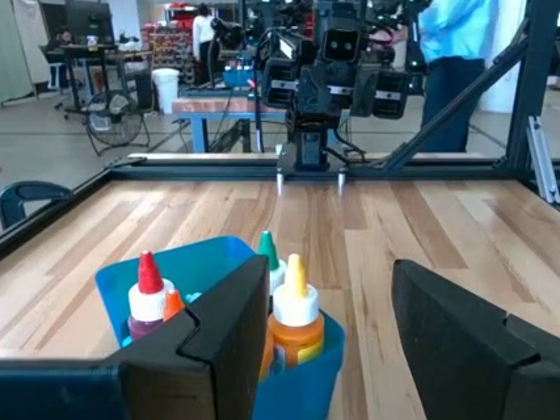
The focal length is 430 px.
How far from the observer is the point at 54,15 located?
3.840 meters

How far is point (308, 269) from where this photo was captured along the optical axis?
1.468 ft

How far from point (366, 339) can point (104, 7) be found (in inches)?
167.76

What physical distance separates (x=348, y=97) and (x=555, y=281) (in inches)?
12.47

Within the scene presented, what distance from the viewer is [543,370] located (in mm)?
55

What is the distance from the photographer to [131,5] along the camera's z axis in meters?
3.886

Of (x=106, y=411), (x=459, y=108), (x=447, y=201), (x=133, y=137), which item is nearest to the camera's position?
(x=106, y=411)

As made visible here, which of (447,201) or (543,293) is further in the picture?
(447,201)

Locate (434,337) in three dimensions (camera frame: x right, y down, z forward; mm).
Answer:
(30, 25, 81)

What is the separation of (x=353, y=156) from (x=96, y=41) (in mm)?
3798

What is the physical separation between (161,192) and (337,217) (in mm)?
295

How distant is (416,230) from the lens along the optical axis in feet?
1.696

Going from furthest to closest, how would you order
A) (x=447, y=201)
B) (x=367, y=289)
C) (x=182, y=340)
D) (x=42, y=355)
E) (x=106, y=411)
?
(x=447, y=201)
(x=367, y=289)
(x=42, y=355)
(x=182, y=340)
(x=106, y=411)

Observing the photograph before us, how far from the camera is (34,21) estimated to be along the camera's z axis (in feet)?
12.781

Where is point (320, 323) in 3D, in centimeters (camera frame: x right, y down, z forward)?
(2.6, 7.0, 26.4)

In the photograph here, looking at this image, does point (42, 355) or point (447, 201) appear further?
point (447, 201)

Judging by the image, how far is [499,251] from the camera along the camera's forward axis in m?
0.458

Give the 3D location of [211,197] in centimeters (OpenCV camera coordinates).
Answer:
(-10.4, -2.0, 66.2)

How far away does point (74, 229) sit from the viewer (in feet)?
1.881

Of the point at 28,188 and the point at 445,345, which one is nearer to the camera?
the point at 445,345

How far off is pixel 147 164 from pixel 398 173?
0.467 meters

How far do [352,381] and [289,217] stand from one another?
0.298 meters

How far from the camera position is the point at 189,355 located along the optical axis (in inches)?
2.37
